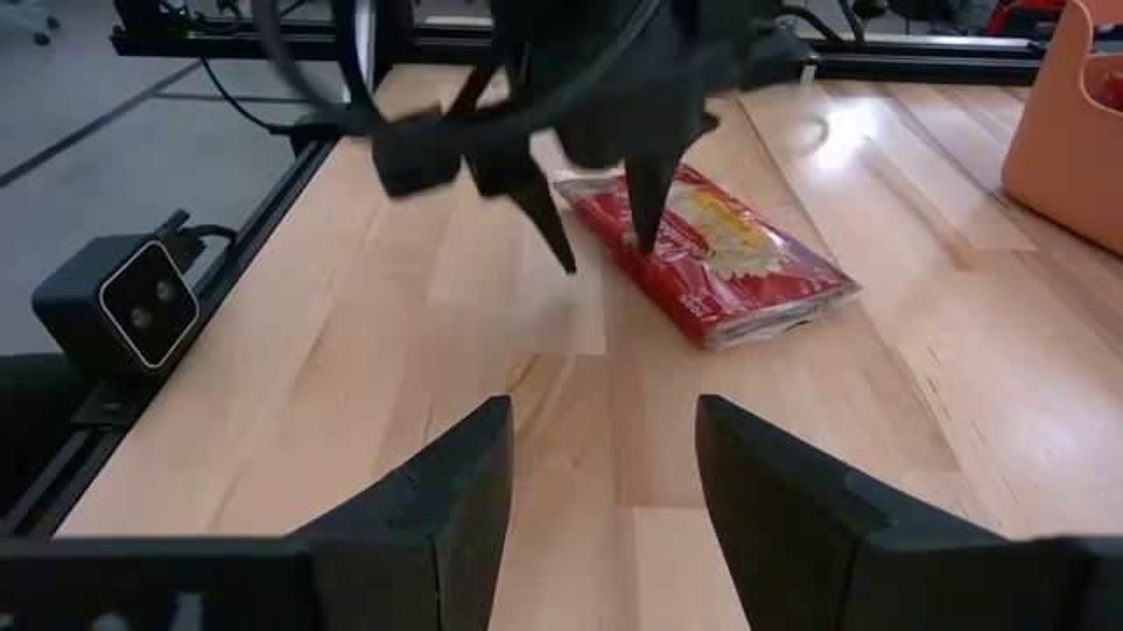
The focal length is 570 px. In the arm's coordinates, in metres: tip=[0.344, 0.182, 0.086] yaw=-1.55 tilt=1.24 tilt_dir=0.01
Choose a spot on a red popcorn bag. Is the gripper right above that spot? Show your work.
Red popcorn bag: pixel (734, 279)
Where the gripper would land: below the picture
Gap right in the picture ≈ 0.079 m
Gap up in the picture ≈ 0.161 m
Picture right, in the arm's axes = (cos(yaw), sin(yaw)) = (cos(-1.55), sin(-1.55)) = (0.021, -1.000)
Picture up, in the arm's axes = (-sin(yaw), cos(yaw)) = (1.000, 0.021)
Move = gap right × picture right + gap up × picture up = 0.079 × (0.021, -1.000) + 0.161 × (1.000, 0.021) = (0.163, -0.076) m
Target = tip + move = (0.344, 0.182) + (0.163, -0.076) = (0.507, 0.106) m
Distance to move = √(0.163² + (-0.076)²) = 0.180 m
Lined up (within 0.02 m)? 0.180 ≥ 0.02, so no
